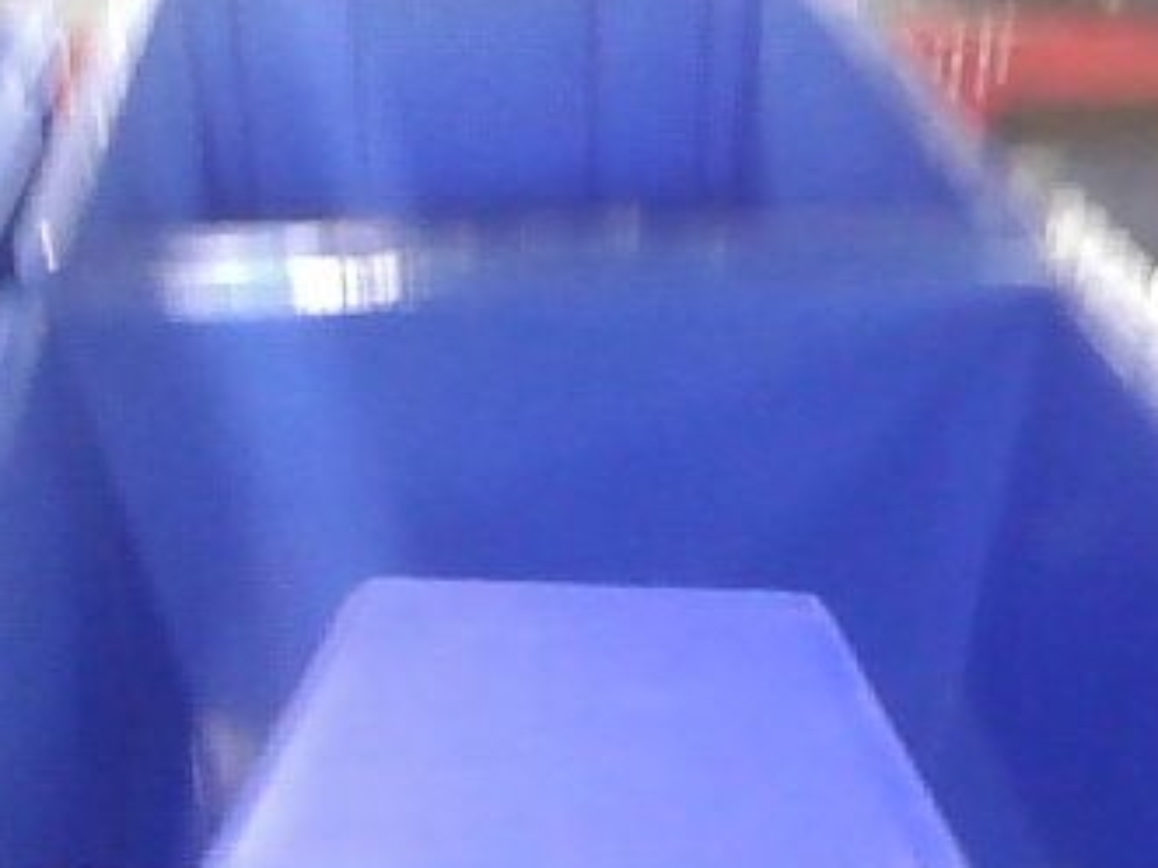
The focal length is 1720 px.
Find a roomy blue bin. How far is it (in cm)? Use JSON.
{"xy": [428, 78], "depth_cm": 96.2}
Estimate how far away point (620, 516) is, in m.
0.589
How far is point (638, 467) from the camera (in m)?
0.580
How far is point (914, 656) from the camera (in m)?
0.625
